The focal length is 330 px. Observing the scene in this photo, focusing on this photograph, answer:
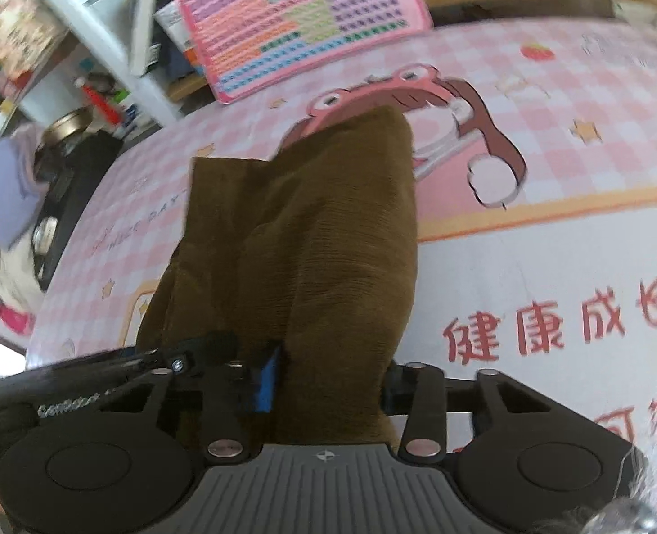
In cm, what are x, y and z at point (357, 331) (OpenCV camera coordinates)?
(1.1, 2.3, 12.0)

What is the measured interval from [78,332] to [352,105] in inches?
15.59

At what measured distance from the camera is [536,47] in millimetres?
247

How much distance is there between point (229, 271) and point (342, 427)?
0.345 feet

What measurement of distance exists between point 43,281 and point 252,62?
52.6cm

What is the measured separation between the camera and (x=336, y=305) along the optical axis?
0.12m

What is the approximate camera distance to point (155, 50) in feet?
1.32

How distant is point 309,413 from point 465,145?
0.670 ft

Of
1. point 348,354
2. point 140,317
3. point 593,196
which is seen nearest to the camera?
point 348,354

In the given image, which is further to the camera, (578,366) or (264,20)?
(264,20)

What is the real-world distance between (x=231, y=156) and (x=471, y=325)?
0.30 m

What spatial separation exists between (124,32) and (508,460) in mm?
679

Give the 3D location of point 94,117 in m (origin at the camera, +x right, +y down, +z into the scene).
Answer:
(-0.550, -0.356, 0.592)

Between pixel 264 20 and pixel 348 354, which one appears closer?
pixel 348 354

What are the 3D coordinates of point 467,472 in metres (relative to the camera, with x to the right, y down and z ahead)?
(0.025, 0.037, 0.048)

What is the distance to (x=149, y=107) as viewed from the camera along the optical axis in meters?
0.48

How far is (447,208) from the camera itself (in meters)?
0.20

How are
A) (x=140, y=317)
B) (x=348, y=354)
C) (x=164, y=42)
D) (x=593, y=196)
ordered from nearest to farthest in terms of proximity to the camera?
1. (x=348, y=354)
2. (x=593, y=196)
3. (x=140, y=317)
4. (x=164, y=42)

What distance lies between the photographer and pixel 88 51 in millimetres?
596

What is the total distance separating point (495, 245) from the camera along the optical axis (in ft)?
0.57

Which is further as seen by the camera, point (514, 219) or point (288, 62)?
point (288, 62)

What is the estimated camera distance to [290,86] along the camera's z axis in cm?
37.9

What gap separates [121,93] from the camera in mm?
519
